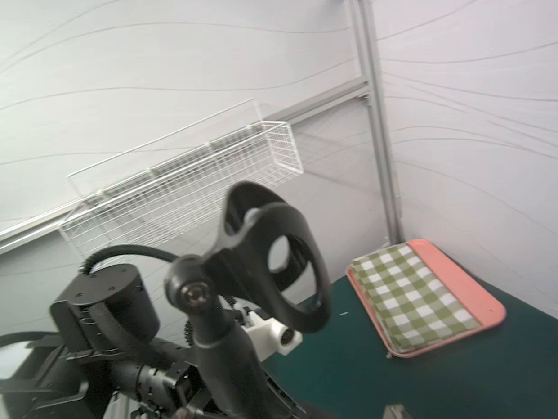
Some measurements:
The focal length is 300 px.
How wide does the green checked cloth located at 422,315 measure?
About 15.4 cm.
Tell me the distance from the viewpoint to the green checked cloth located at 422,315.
About 60.2 cm.
